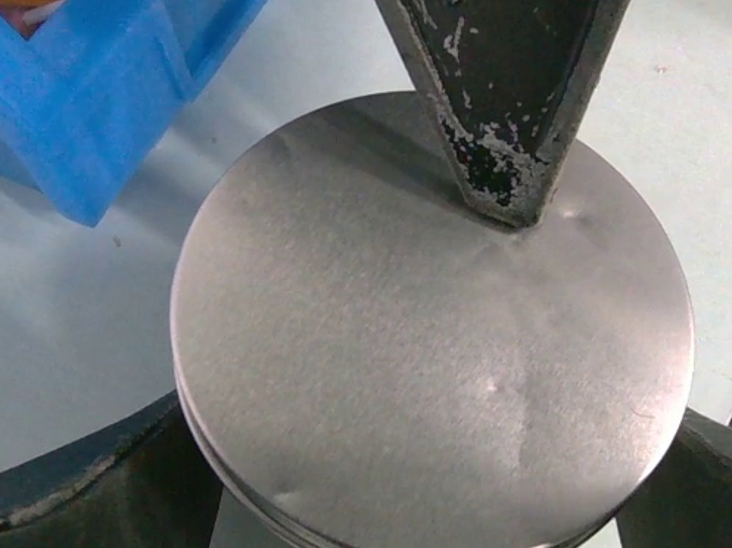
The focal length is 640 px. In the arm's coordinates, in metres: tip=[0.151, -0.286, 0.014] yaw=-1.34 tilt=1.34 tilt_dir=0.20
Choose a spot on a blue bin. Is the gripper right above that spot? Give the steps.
Blue bin: pixel (49, 108)
Spot straight below the gripper: (418, 382)
Gap right in the image ≈ -0.074 m
Gap up in the image ≈ 0.034 m
Image right, in the arm's axes = (cos(yaw), sin(yaw)) = (cos(-1.34), sin(-1.34)) = (0.229, -0.973)
Image up, in the arm's axes = (-sin(yaw), cos(yaw)) = (0.973, 0.229)
Move = gap right × image right + gap up × image up = -0.074 × (0.229, -0.973) + 0.034 × (0.973, 0.229) = (0.016, 0.080) m
Goal = tip + move = (0.151, -0.286) + (0.016, 0.080) = (0.167, -0.206) m
Length of the move = √(0.016² + 0.080²) = 0.082 m
Lined up (within 0.02 m)? 0.082 ≥ 0.02, so no
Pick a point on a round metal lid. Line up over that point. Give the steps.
Round metal lid: pixel (435, 361)
Spot straight below the gripper: (418, 382)
Gap right in the image ≈ -0.004 m
Gap up in the image ≈ -0.017 m, ignoring height (the point only appears above the landing spot because of the viewpoint)
Image right, in the arm's axes = (cos(yaw), sin(yaw)) = (cos(-1.34), sin(-1.34)) = (0.229, -0.973)
Image up, in the arm's axes = (-sin(yaw), cos(yaw)) = (0.973, 0.229)
Move = gap right × image right + gap up × image up = -0.004 × (0.229, -0.973) + (-0.017) × (0.973, 0.229) = (-0.017, 0.000) m
Goal = tip + move = (0.151, -0.286) + (-0.017, 0.000) = (0.134, -0.286) m
Length of the move = √((-0.017)² + 0.000²) = 0.017 m
Lined up before the move (within 0.02 m)? 0.017 < 0.02, so yes
